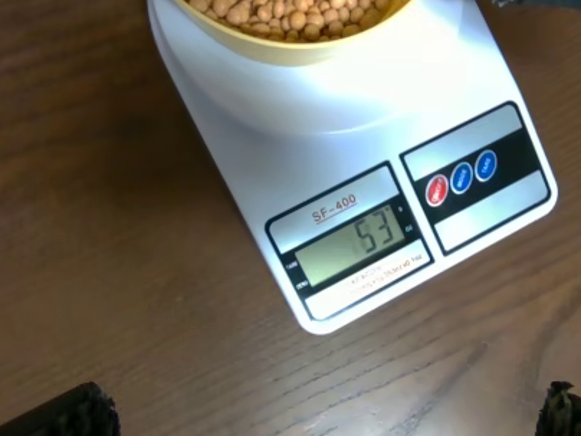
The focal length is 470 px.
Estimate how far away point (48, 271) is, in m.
0.223
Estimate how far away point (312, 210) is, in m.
0.220
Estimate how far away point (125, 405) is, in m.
0.226
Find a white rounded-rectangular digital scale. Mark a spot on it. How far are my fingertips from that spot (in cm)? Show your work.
Where the fingertips would meet: pixel (329, 419), depth ≈ 9.5 cm
White rounded-rectangular digital scale: pixel (299, 138), depth ≈ 21.7 cm
Forward = object depth - fingertip depth = 21.7 - 9.5 = 12.2 cm
Right of the fingertips ≈ -1.5 cm
Down from the fingertips ≈ -8.7 cm
Total distance = sqrt(forward^2 + right^2 + down^2) = sqrt(12.2^2 + (-1.5)^2 + (-8.7)^2) = 15.1 cm
